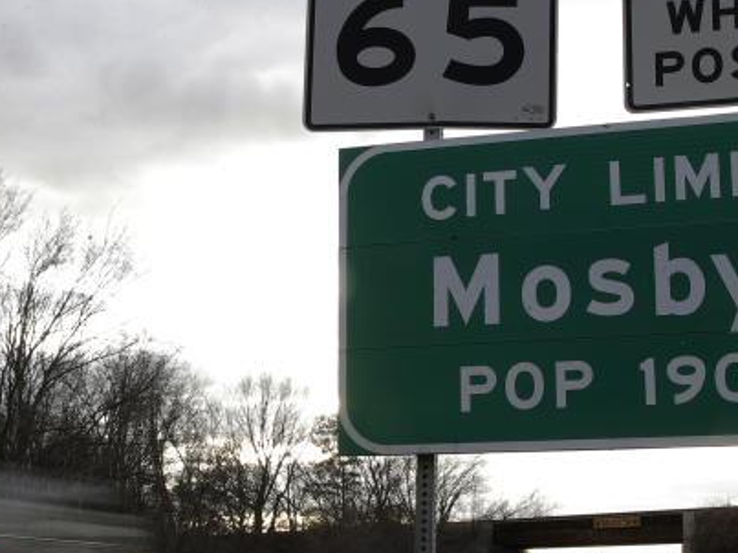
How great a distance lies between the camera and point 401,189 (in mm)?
3626

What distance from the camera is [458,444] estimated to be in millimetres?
3397

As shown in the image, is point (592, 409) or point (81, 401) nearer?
point (592, 409)

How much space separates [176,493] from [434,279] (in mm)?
48511

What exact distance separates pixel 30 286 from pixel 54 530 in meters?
16.8

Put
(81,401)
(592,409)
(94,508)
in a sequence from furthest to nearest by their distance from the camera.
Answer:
(81,401) → (94,508) → (592,409)

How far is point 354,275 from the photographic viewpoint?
3595 millimetres

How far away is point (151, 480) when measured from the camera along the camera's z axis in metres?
47.0

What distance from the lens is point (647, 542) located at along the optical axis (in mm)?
65062

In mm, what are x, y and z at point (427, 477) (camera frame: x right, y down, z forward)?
(145, 509, 3297)

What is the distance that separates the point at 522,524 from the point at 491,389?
6568 cm

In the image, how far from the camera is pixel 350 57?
3744 millimetres

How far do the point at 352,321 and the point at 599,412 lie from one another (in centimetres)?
69

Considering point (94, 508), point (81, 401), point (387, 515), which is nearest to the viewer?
point (94, 508)

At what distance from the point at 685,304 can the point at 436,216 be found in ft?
2.25

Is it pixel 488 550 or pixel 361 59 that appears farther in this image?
pixel 488 550

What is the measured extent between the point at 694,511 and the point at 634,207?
60958 millimetres

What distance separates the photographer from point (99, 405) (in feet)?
123

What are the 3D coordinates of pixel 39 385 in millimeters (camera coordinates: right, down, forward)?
(-8750, 2899, 33471)

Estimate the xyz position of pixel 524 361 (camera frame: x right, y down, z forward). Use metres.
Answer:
(0.40, 0.22, 3.43)

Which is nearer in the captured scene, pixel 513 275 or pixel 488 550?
pixel 513 275

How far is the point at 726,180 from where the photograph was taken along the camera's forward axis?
347 cm

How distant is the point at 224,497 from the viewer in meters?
61.5
